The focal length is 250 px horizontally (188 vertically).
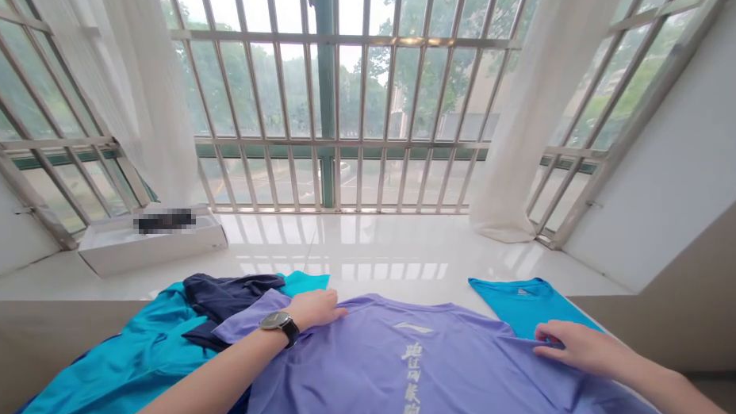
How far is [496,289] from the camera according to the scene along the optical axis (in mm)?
548

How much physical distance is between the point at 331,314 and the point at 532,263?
94.4 cm

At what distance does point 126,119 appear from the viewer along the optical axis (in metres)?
0.915

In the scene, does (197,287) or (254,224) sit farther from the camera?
(254,224)

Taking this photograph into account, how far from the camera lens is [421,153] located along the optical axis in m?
1.103

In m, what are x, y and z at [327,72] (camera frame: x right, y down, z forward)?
(-0.154, -0.650, 0.990)

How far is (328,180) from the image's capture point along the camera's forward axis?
1.200m

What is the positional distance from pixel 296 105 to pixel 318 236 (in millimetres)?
803

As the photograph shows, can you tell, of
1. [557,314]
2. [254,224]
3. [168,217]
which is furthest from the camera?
[254,224]

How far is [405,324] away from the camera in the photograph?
441mm

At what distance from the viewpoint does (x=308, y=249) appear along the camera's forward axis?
1376 millimetres

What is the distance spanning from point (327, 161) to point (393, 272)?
93.1cm

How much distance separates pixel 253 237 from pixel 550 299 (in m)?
1.316

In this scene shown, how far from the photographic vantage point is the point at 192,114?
3.045 ft

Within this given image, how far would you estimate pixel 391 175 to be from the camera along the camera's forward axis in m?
1.170

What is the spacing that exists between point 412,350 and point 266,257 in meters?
1.284

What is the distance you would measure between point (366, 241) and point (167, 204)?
1.005 m

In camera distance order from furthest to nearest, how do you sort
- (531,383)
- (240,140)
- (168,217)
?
1. (240,140)
2. (168,217)
3. (531,383)

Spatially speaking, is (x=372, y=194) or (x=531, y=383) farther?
(x=372, y=194)

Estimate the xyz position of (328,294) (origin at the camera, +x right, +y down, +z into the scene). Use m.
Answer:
(-0.073, 0.211, 0.425)

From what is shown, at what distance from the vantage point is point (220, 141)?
3.431 ft

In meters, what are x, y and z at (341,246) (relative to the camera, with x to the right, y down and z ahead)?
(-0.154, 0.305, 1.381)

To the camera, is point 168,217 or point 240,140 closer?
point 168,217
